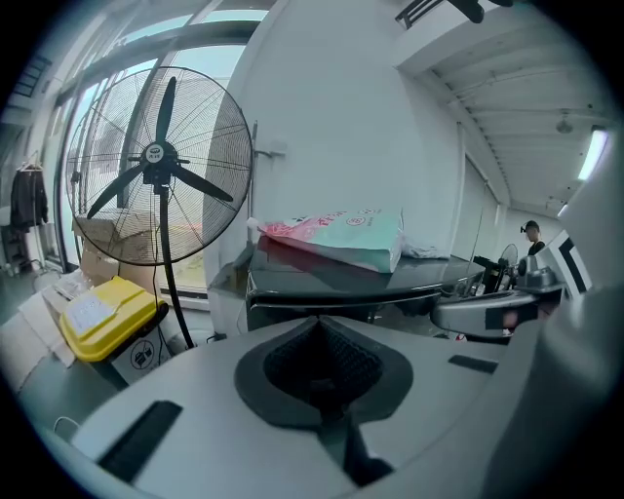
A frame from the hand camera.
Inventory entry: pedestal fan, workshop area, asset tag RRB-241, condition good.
<question>Would you say the surface at (343, 141) or the surface at (344, 322) is farther from the camera?</question>
<answer>the surface at (343, 141)</answer>
<question>How far into the scene is the point at (341, 295), counting from the camera? Roughly is fine.</question>
<answer>Roughly 12 centimeters.</answer>
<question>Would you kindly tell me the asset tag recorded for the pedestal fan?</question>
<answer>The asset tag recorded for the pedestal fan is RRB-241.</answer>
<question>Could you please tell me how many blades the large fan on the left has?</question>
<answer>The large fan has three blades.</answer>
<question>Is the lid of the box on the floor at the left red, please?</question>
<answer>No, the lid is yellow.</answer>
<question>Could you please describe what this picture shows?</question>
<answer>This fisheye view shows a bright indoor workspace with a large black fan by tall windows, a box with a yellow lid, a pale green and pink package on a dark surface, and a person in the background.</answer>
